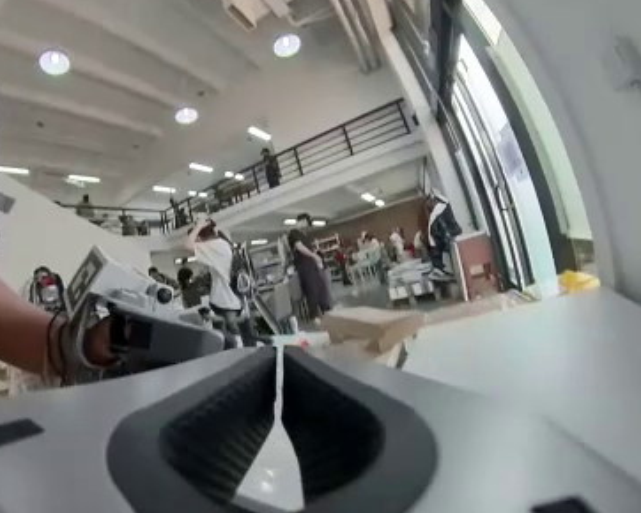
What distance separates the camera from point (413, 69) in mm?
3953

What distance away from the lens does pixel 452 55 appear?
201.6cm

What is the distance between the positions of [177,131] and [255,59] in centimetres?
325.8

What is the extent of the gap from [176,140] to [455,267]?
7783 mm

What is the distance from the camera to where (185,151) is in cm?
663.2

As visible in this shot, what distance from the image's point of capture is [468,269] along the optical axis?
3.339 m

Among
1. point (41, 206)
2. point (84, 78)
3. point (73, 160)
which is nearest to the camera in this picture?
point (41, 206)

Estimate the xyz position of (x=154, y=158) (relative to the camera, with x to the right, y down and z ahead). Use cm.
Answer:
(-516.0, -300.3, 693.7)

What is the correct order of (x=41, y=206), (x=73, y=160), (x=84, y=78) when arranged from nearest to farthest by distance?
1. (x=41, y=206)
2. (x=84, y=78)
3. (x=73, y=160)

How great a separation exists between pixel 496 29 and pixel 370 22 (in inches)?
148.05

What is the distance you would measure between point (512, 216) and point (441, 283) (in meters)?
1.895

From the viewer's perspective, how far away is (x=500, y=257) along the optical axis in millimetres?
3047

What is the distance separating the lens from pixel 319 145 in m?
6.024

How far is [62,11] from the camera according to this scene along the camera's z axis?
212.1 centimetres

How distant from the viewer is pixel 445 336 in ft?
2.708

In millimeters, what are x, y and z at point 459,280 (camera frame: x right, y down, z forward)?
(1908, 359, 3584)

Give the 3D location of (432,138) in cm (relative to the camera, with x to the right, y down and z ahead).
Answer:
(189.4, -185.7, 401.6)

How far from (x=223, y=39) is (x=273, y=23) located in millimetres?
1193

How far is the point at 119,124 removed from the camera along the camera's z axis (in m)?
5.188

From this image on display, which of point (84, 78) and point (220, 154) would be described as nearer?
point (84, 78)

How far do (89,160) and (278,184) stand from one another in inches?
239.32
